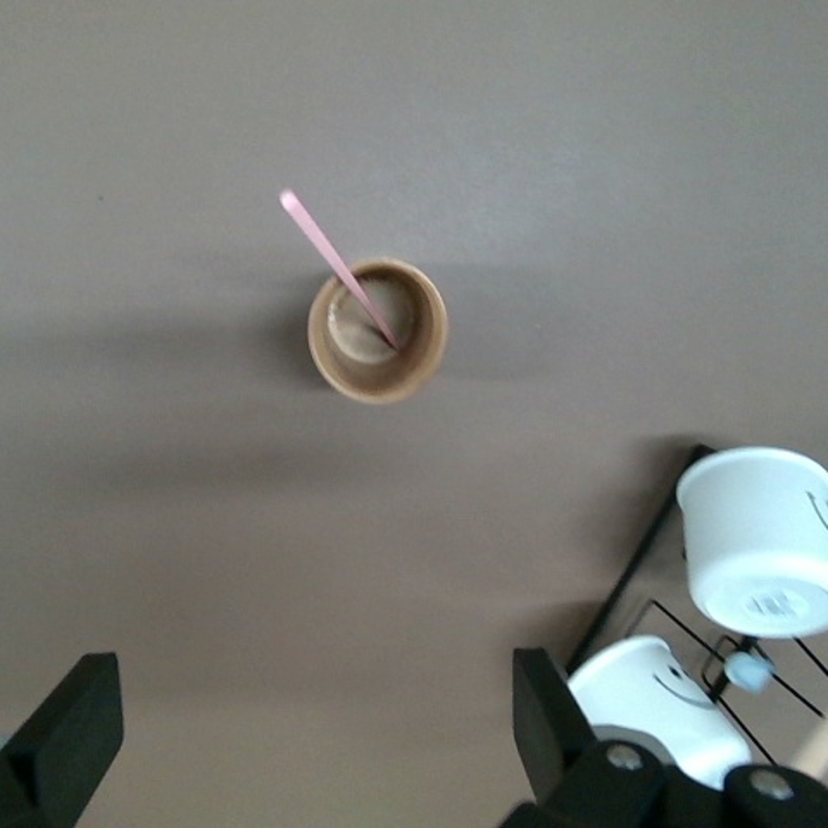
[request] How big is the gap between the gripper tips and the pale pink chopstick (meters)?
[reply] ~0.25 m
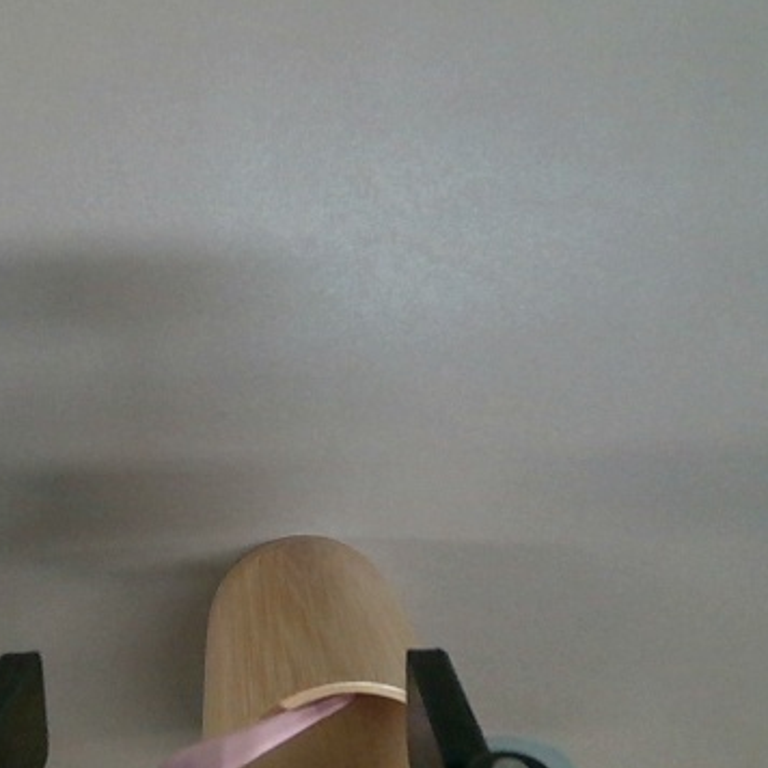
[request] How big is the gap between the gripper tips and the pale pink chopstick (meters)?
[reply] ~0.07 m
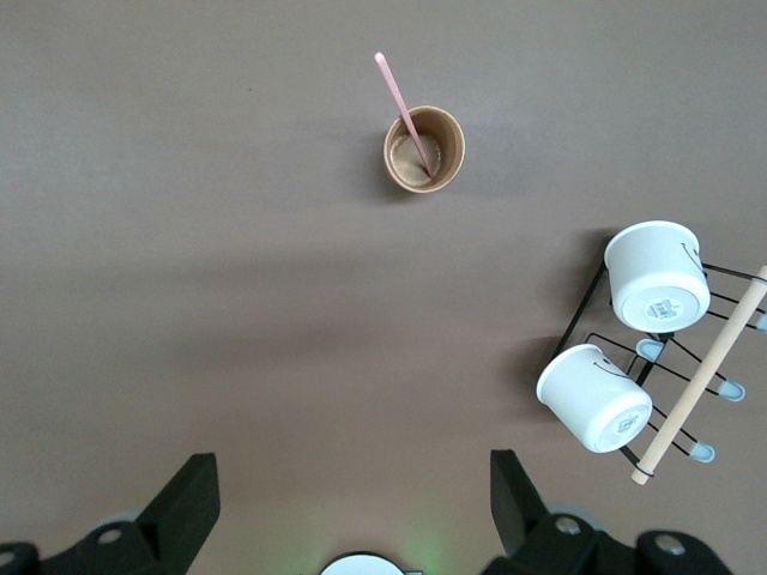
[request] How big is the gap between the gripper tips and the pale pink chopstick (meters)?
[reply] ~0.33 m
